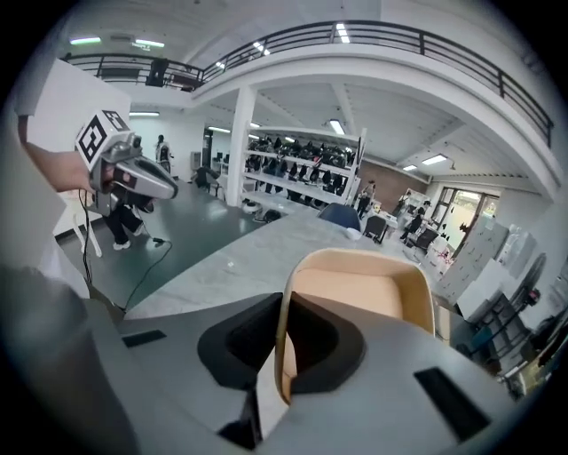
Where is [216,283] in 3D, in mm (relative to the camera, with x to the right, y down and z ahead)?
(-212, 174, 364)

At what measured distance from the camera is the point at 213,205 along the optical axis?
270.3 cm

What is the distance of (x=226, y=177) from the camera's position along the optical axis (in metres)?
3.02

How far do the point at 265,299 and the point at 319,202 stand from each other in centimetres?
241.3

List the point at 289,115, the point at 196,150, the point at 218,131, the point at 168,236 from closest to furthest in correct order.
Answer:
the point at 168,236 < the point at 289,115 < the point at 196,150 < the point at 218,131

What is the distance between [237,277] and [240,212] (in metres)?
2.40

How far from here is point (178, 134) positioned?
302.0 centimetres

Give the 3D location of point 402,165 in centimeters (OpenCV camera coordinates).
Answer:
(435.1, -228.5, 375.0)

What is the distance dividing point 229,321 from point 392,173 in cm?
613.7

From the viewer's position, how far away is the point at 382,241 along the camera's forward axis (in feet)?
10.30

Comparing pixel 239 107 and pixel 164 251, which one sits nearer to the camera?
pixel 164 251

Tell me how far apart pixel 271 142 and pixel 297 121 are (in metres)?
2.06

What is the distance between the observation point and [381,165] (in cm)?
421.4

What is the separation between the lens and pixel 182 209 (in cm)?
230.9

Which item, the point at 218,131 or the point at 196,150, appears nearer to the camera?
the point at 196,150

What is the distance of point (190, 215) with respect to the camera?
2.17 metres

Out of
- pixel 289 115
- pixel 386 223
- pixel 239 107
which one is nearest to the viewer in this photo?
pixel 239 107

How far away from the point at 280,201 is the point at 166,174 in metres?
2.47

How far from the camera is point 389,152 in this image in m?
3.64

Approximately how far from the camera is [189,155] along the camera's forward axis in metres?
3.65

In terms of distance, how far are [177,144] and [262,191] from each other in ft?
11.18

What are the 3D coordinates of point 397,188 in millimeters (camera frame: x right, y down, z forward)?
(4285, -1472, 4135)

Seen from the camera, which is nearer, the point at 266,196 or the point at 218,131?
the point at 266,196
